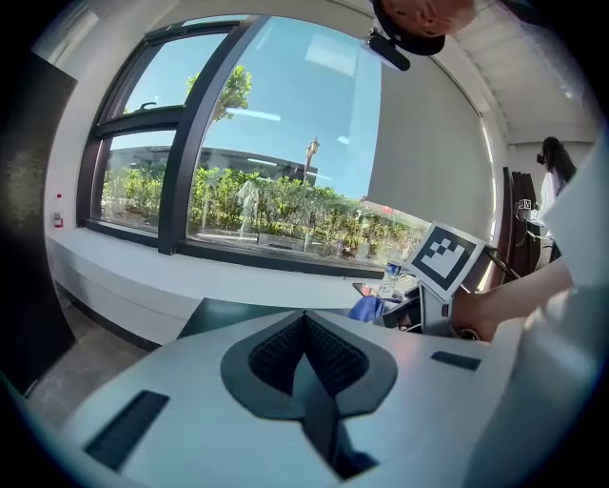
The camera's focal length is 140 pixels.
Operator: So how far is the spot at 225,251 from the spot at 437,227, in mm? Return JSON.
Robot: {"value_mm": 702}
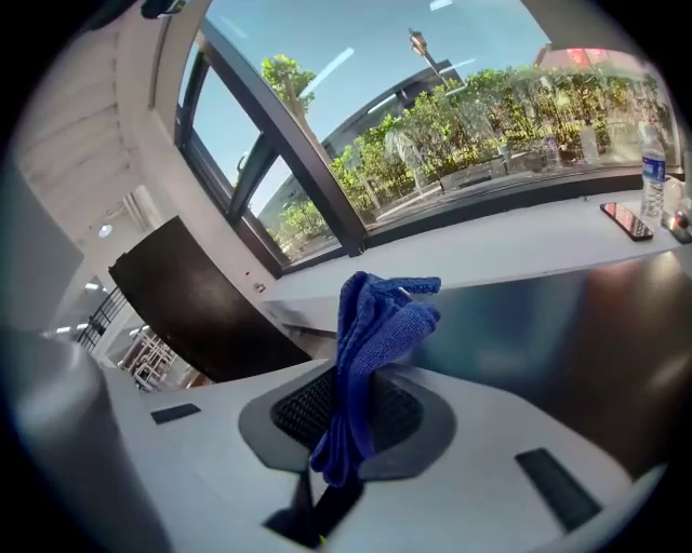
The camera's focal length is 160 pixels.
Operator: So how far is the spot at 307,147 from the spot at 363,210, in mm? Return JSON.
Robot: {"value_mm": 367}
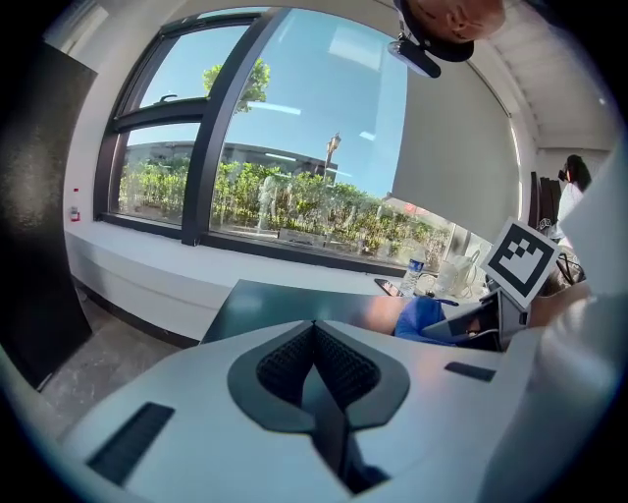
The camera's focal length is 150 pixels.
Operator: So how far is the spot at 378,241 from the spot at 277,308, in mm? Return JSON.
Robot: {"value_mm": 783}
